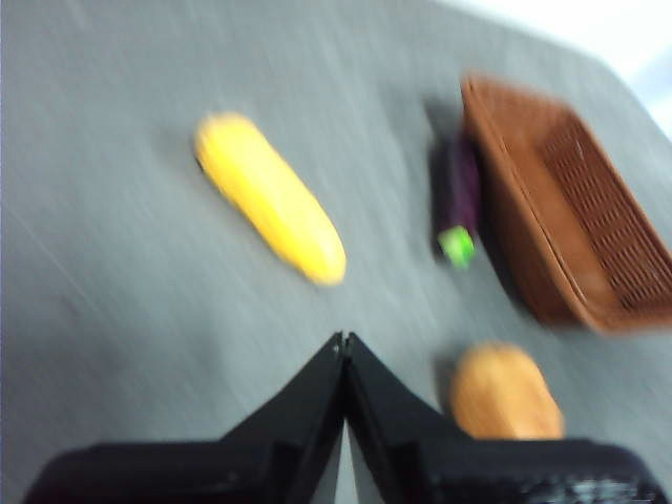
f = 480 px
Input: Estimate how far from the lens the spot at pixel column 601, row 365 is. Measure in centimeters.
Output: Around 42.6 centimeters.
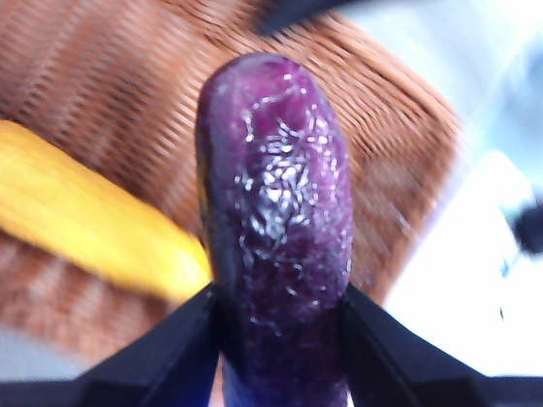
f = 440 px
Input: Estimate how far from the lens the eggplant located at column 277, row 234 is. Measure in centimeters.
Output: Around 9.4 centimeters.
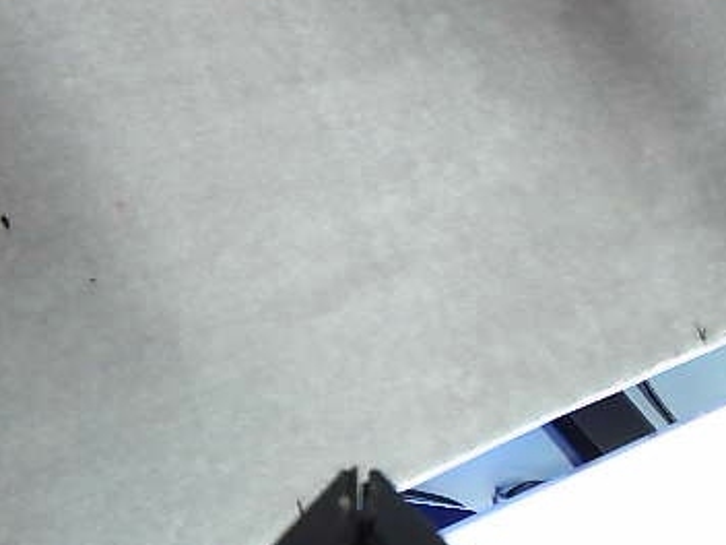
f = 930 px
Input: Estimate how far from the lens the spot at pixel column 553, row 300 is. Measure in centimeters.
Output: Around 42.3 centimeters.
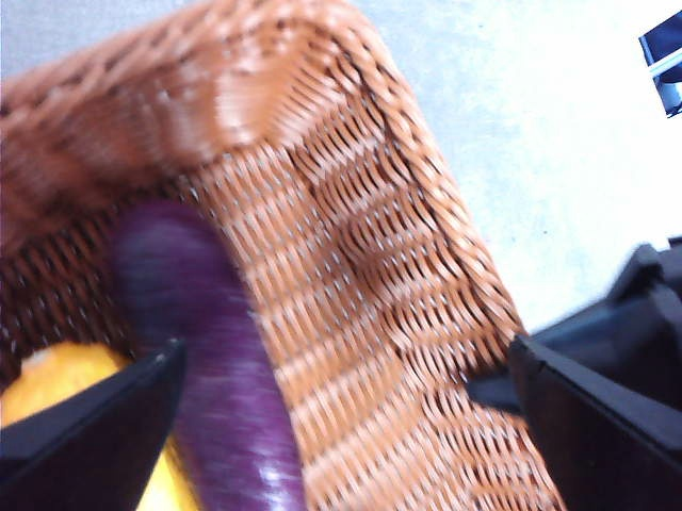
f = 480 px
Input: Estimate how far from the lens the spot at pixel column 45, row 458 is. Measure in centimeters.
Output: Around 6.7 centimeters.
